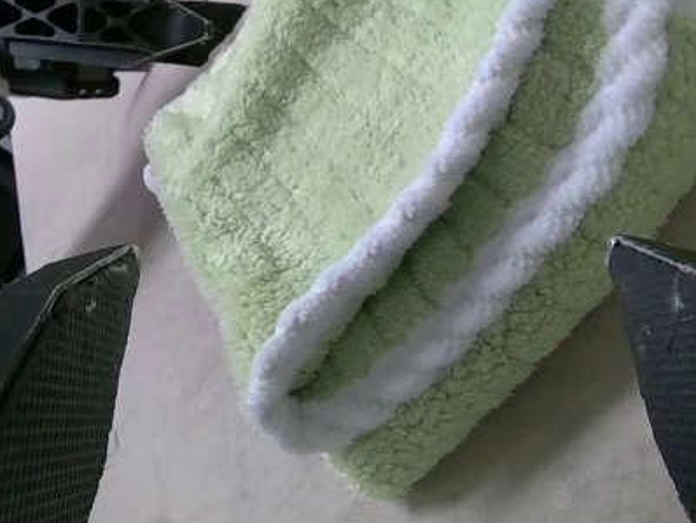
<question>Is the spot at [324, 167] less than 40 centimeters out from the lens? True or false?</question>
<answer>True</answer>
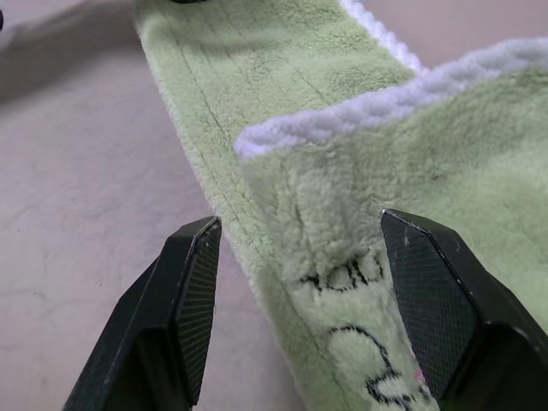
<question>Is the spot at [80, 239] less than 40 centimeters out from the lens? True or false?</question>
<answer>True</answer>
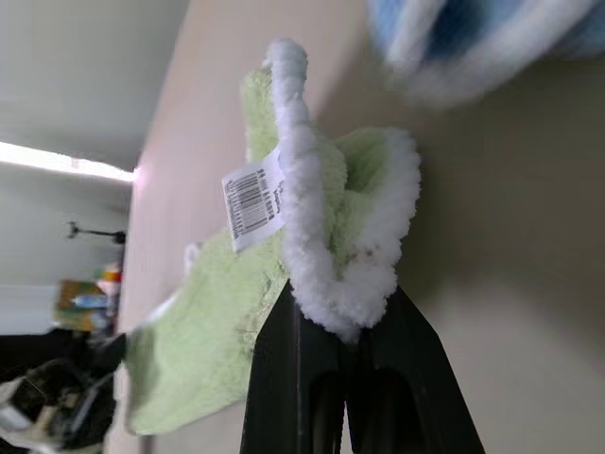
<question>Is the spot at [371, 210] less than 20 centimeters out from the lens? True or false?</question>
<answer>True</answer>
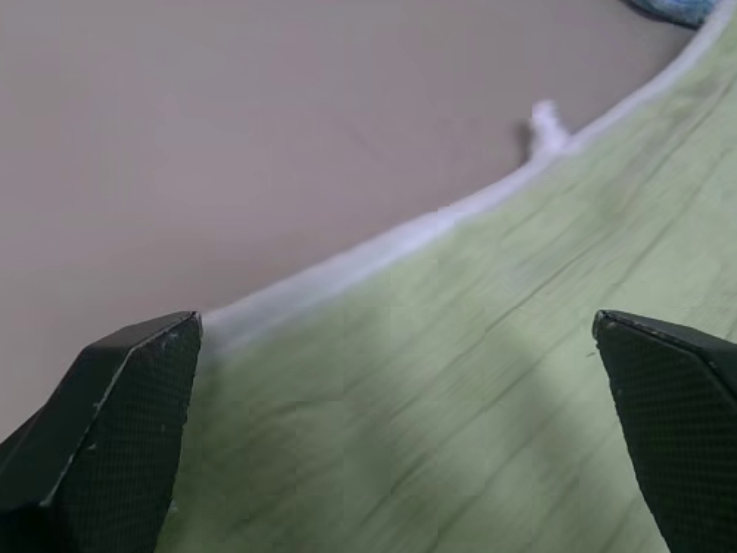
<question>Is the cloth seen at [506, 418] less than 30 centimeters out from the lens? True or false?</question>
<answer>True</answer>
